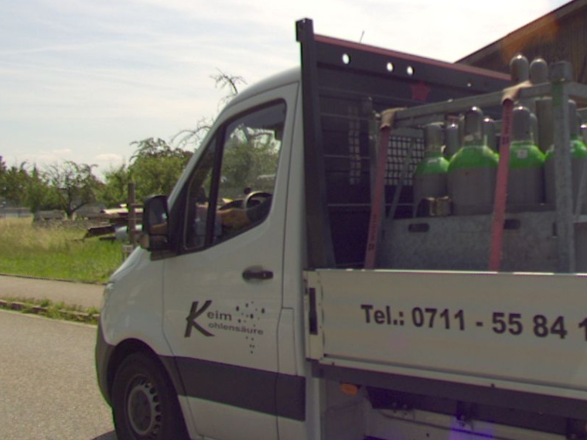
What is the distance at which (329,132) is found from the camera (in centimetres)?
359

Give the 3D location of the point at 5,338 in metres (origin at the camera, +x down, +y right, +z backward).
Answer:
(1.46, -3.61, -10.51)

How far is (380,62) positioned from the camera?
3.40m

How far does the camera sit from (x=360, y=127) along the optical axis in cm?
345

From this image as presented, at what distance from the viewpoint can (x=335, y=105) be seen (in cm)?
355

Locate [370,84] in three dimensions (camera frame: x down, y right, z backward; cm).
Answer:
(-59, 35, -340)

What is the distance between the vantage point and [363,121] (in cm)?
357

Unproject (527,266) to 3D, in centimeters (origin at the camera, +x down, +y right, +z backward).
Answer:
(17, 86, -274)

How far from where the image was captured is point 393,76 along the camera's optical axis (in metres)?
3.31

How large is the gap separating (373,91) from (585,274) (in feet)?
3.97

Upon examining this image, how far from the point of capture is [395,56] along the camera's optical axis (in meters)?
3.34

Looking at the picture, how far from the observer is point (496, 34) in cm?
300

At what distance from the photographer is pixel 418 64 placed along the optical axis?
319 cm

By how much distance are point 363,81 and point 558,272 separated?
125 cm

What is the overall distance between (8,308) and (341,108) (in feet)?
36.7
